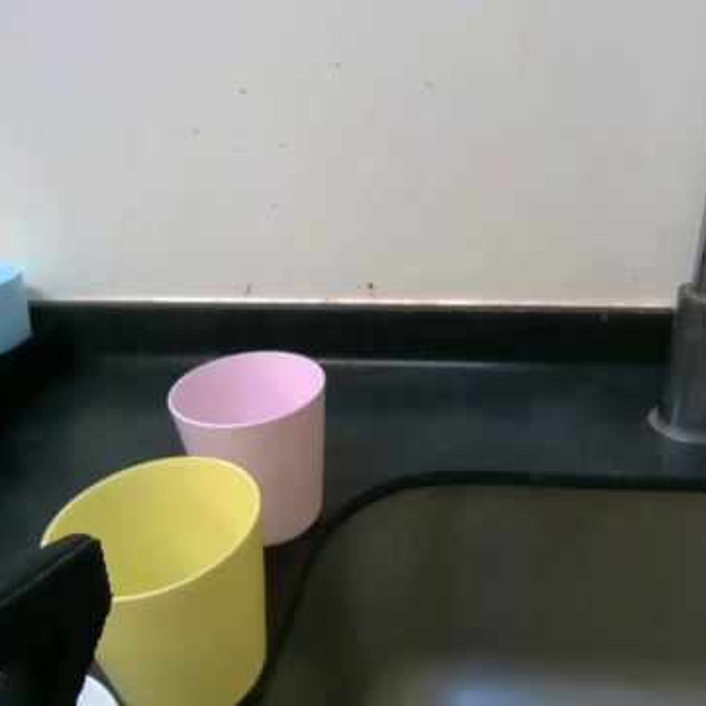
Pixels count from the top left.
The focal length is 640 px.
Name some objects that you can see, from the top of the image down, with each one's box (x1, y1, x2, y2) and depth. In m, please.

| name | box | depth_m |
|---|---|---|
| pink cup | [169, 351, 326, 545] | 0.357 |
| yellow cup | [41, 457, 265, 706] | 0.273 |

